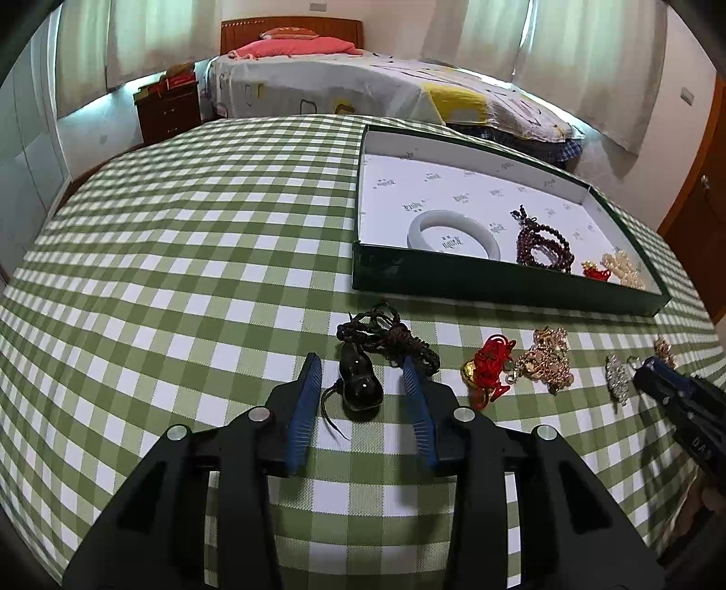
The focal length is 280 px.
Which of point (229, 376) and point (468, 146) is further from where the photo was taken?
point (468, 146)

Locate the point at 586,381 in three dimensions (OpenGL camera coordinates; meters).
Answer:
(0.146, -0.058, -0.132)

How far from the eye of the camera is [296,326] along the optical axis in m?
0.143

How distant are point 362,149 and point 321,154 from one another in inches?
3.12

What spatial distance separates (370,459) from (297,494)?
35 millimetres

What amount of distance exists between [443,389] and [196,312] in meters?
0.134

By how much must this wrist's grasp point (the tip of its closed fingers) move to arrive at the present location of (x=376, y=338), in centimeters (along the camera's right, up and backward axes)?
(0.7, 1.2, -0.8)

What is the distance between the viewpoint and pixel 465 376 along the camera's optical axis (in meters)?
0.133

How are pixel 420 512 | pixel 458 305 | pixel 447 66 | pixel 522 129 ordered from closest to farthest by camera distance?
1. pixel 420 512
2. pixel 458 305
3. pixel 522 129
4. pixel 447 66

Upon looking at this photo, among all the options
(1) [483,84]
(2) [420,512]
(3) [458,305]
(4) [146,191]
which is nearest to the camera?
(2) [420,512]

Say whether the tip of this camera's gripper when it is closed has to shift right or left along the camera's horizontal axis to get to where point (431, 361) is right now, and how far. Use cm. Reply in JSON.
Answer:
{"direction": "right", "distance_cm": 3.3}

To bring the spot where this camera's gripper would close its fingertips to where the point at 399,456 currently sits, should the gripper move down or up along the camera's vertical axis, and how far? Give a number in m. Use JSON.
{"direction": "down", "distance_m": 0.036}

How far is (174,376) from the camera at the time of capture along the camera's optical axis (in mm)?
114

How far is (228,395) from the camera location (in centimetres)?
11.4

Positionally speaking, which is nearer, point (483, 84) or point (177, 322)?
point (177, 322)

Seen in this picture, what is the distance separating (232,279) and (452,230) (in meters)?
0.164

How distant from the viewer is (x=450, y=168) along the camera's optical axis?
29.0cm

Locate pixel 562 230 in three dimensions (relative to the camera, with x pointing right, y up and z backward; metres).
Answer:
(0.218, 0.068, -0.244)

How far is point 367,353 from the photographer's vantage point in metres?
0.137

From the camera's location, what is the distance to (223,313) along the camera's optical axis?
14.2 cm

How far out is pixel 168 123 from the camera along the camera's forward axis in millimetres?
1290

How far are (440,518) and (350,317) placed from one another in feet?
0.366

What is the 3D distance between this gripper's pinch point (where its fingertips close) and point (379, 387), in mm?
18

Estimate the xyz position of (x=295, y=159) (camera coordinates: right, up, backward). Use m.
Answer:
(-0.073, 0.144, -0.271)

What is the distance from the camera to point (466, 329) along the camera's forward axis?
0.499ft

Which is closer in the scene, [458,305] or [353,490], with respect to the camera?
[353,490]

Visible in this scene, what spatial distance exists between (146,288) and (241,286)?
0.239 ft
